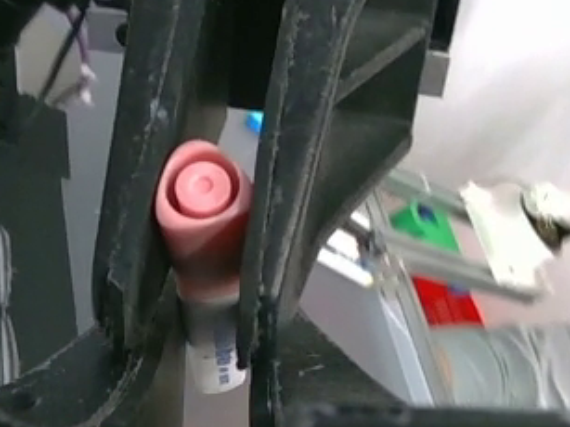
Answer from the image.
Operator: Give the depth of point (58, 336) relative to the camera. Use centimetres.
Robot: 46.1cm.
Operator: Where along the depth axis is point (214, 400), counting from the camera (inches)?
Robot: 20.9in.
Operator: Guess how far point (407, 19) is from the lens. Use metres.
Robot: 0.131m.
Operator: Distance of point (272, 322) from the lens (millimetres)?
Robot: 90mm.
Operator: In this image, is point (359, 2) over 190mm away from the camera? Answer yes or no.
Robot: No.
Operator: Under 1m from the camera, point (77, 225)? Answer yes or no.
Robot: Yes.
